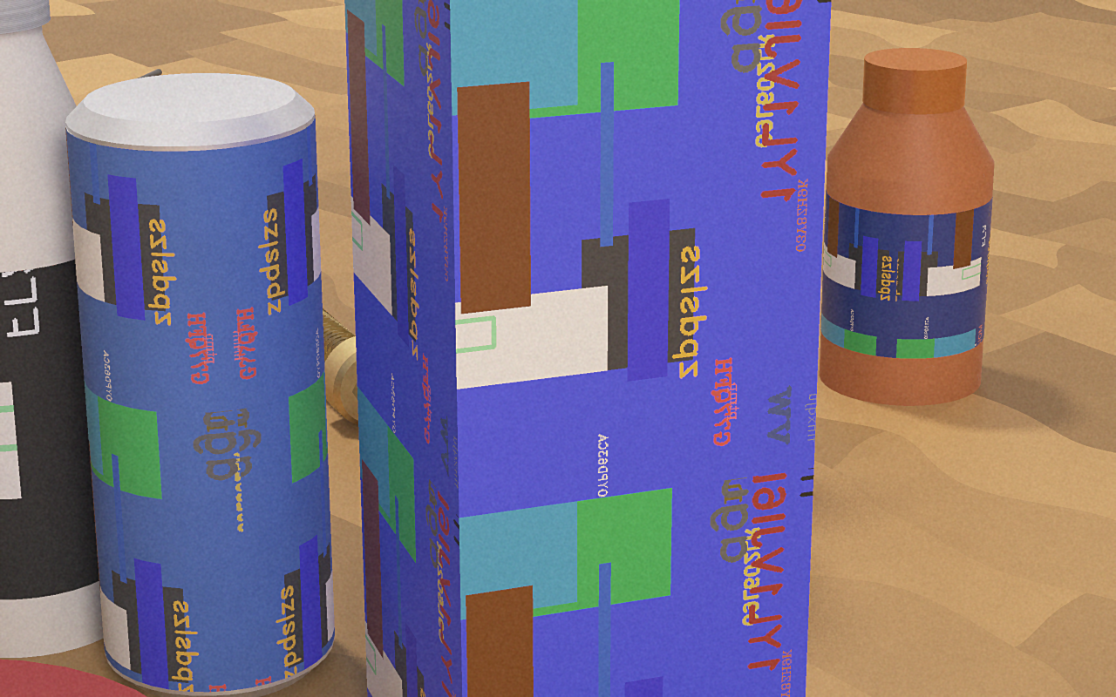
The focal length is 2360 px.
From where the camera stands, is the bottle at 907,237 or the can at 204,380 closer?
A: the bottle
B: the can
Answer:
B
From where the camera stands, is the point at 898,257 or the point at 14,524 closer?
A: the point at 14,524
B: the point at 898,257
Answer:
A
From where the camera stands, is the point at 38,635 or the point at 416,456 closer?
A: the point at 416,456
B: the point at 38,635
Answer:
A
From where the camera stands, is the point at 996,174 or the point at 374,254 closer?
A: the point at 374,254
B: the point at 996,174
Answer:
A
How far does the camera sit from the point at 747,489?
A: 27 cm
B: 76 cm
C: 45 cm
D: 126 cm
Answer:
C
